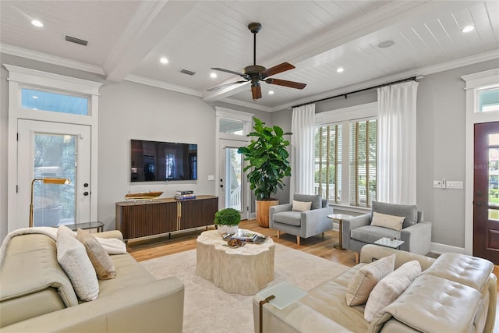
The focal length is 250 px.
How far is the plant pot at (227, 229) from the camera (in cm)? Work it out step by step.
Edges: (216, 229), (238, 229)
Physical span: about 27.8 cm
Apparent span = 238 - 216 = 22 px
Depth = focal length * physical span / apparent span = 250 * 27.8 / 22 = 315.9 cm
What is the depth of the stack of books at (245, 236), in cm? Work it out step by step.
Edges: (234, 233), (256, 238)
Physical span: about 28.0 cm
Apparent span = sqrt((256 - 234)^2 + (238 - 233)^2) = 23 px
Depth = focal length * physical span / apparent span = 250 * 28.0 / 23 = 304.3 cm
